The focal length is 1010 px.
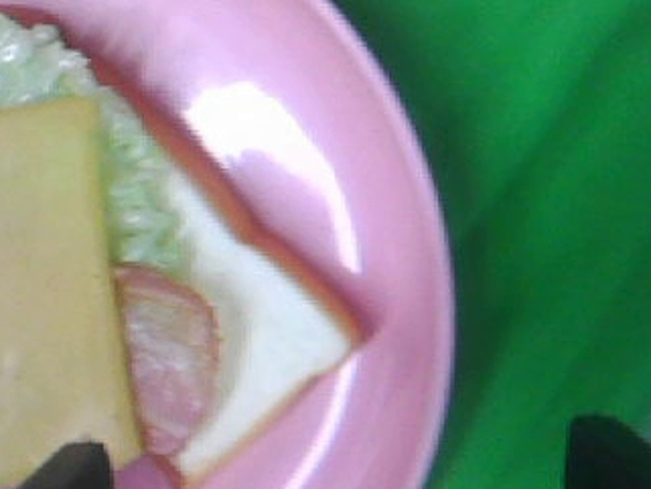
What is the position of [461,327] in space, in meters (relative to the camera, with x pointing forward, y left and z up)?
(0.259, -0.035, -0.021)

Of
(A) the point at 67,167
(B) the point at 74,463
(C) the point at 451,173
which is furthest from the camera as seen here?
(C) the point at 451,173

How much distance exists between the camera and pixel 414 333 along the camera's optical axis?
240 mm

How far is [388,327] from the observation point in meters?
0.25

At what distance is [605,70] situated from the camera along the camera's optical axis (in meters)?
0.25

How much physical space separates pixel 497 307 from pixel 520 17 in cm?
7.2

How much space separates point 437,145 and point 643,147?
0.05 metres

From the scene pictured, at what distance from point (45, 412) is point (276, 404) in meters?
0.06

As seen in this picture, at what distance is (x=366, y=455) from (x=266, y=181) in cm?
7.2

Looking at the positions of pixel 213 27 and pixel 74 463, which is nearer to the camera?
pixel 74 463

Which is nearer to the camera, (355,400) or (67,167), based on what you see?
(67,167)

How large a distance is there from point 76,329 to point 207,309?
0.03 metres

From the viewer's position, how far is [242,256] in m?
0.24

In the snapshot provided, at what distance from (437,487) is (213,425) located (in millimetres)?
62

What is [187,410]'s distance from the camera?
238 millimetres

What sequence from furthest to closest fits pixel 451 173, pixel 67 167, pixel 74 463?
pixel 451 173, pixel 67 167, pixel 74 463

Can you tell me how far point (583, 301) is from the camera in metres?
0.25

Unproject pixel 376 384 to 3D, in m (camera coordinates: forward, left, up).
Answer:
(0.251, -0.013, -0.035)

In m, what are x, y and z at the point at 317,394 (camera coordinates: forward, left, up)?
(0.259, 0.002, -0.038)

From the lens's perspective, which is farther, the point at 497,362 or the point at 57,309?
the point at 497,362

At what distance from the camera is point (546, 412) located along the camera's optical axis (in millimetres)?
259

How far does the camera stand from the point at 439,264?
22.6cm

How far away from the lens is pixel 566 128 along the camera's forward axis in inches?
9.86
